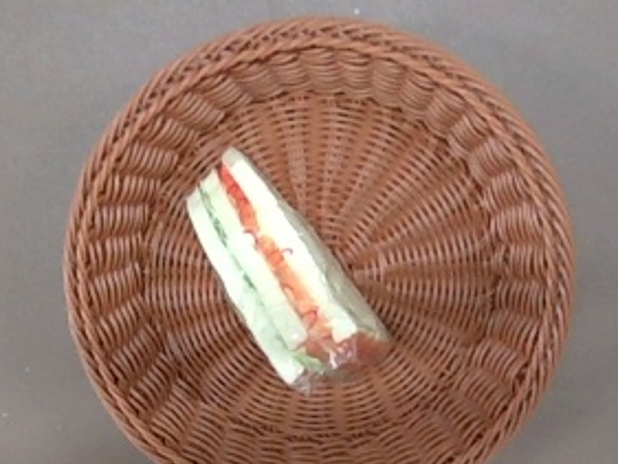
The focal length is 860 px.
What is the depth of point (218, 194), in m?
0.486
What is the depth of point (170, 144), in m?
0.499
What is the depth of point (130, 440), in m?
0.517
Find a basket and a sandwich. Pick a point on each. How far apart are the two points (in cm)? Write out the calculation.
Basket: pixel (487, 407), depth ≈ 52.2 cm
Sandwich: pixel (284, 271), depth ≈ 44.4 cm
Offset across the image ≈ 14.1 cm
Depth offset = 52.2 - 44.4 = 7.8 cm
Distance = sqrt(offset across the image^2 + depth offset^2) = sqrt(14.1^2 + 7.8^2) = 16.1 cm
